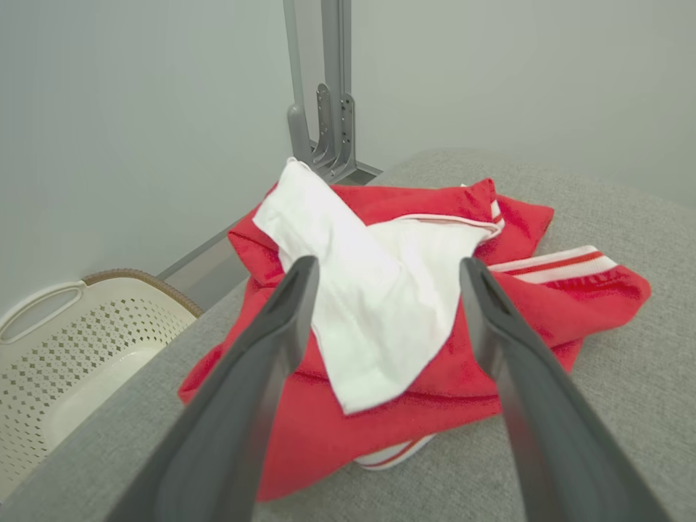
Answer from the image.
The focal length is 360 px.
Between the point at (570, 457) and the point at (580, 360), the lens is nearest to the point at (570, 457).
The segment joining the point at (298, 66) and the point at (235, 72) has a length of 0.149 m.
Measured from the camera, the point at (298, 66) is 0.659 m away.
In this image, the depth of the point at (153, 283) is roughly 0.500 m.
